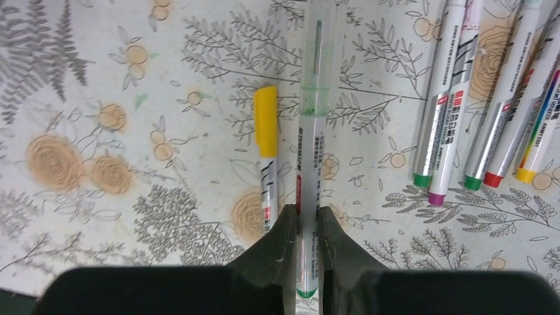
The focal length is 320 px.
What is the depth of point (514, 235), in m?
0.20
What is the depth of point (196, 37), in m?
0.19
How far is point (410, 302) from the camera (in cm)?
3.2
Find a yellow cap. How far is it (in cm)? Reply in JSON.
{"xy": [265, 97], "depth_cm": 18.3}
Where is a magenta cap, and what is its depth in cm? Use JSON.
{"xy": [436, 198], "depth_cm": 19.1}
